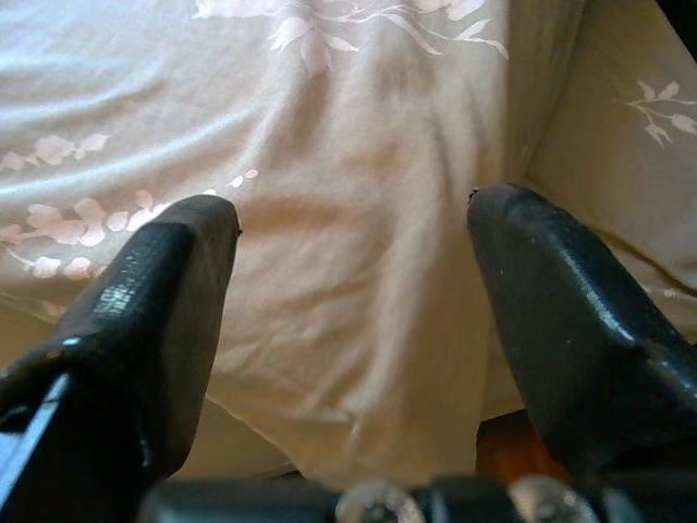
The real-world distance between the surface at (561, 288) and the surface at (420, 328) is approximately 10 cm.
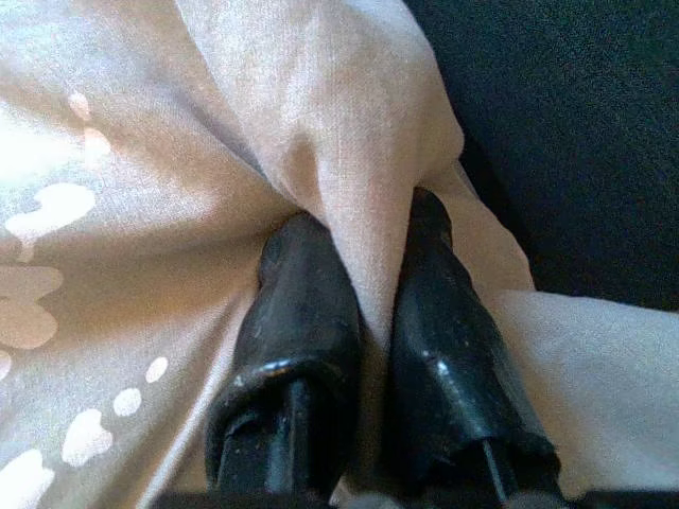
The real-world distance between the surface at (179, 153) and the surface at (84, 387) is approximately 5 cm.
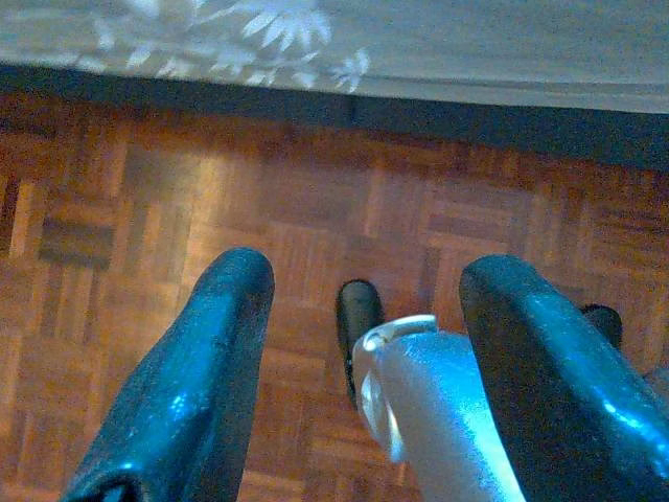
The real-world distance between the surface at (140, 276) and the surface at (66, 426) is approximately 29 cm.
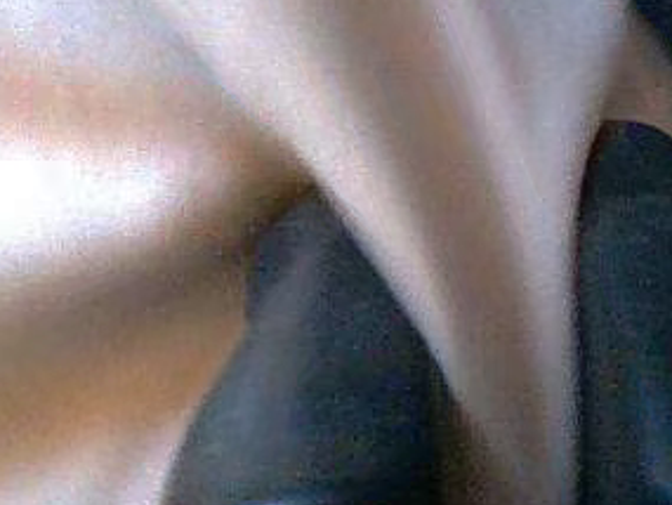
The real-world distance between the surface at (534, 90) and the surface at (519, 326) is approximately 2 cm.
